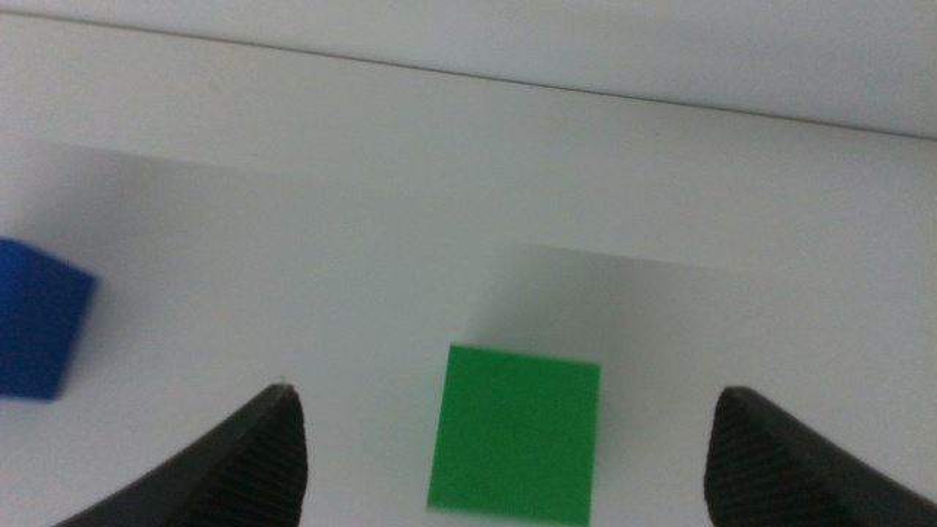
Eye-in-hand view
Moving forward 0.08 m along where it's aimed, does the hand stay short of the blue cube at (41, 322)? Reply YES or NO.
YES

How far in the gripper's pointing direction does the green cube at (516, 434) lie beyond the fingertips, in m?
0.081 m

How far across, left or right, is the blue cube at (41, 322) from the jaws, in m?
0.159 m to the left

